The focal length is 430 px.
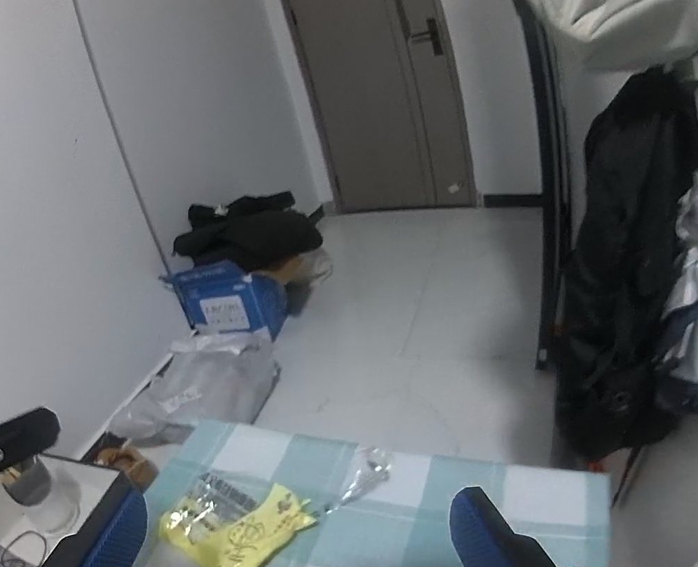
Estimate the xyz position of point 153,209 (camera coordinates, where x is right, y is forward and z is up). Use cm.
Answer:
(-60.4, 126.3, 25.7)

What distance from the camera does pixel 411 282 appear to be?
1595 mm

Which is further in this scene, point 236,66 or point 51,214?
point 236,66

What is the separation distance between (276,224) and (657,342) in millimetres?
1129

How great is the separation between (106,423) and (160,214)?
26.51 inches

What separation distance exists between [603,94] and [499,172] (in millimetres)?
1579

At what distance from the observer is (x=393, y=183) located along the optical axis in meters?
2.401

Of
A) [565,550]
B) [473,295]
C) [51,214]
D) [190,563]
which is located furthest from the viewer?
[473,295]

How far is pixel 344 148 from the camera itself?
93.70 inches

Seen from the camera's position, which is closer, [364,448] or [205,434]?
[364,448]

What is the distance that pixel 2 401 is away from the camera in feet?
2.368

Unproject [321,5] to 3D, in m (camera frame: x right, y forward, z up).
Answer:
(-0.097, 2.001, 1.529)

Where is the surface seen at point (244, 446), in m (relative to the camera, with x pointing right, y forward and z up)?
(-0.105, 0.408, -0.164)

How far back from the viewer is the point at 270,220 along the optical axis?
51.04 inches

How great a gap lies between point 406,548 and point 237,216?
1.149 m

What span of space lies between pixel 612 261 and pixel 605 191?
64mm

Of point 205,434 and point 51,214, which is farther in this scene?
point 51,214

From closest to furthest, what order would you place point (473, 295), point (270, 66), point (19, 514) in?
point (19, 514)
point (473, 295)
point (270, 66)

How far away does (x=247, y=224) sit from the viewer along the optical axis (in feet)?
4.034

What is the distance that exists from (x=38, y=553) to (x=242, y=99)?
1.835 meters

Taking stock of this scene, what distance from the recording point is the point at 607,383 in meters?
0.383

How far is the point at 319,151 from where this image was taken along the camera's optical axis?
2.395 m

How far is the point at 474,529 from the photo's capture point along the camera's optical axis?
0.289ft
